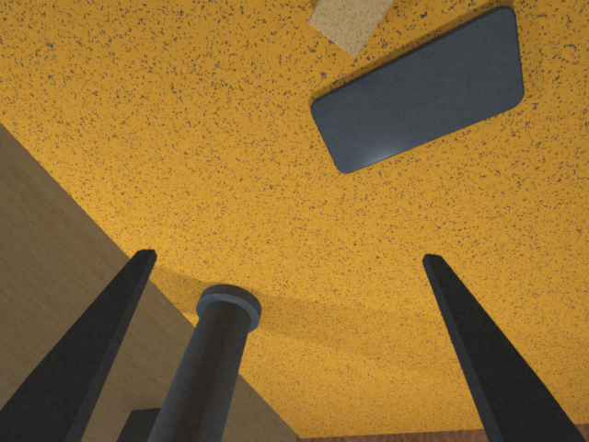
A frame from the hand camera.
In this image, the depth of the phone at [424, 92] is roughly 24.4 cm.
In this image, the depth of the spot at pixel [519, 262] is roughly 34.0 cm.
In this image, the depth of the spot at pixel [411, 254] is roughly 35.0 cm.
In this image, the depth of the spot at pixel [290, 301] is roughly 42.1 cm.
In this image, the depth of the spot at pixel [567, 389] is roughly 46.7 cm.
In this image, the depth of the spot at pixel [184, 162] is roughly 31.4 cm.
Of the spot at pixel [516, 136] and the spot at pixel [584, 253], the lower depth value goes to the spot at pixel [516, 136].
